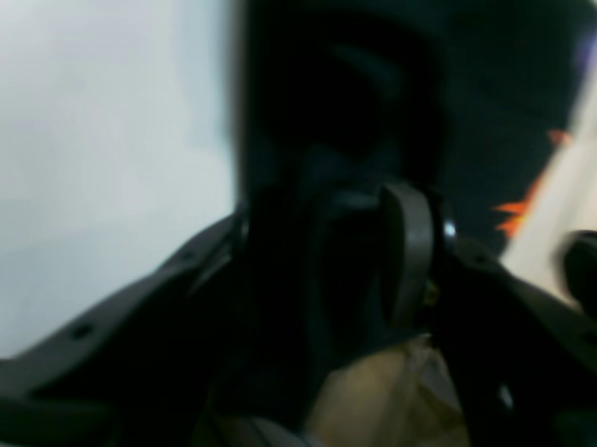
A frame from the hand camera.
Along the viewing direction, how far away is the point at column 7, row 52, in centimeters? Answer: 8.8cm
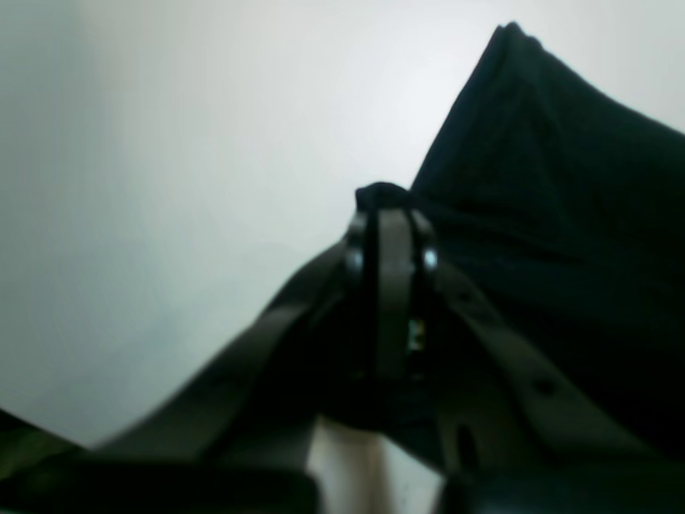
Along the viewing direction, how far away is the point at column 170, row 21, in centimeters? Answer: 20.0cm
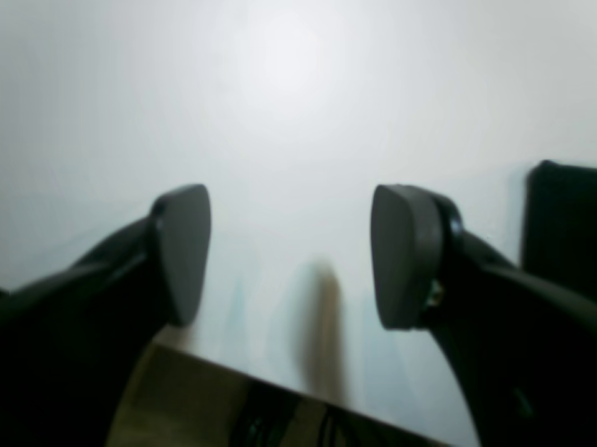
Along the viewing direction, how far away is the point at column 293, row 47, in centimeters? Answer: 15.9cm
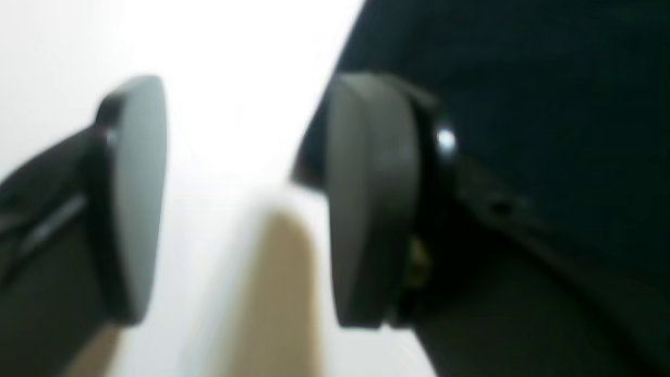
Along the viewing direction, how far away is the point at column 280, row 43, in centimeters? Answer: 14.8cm
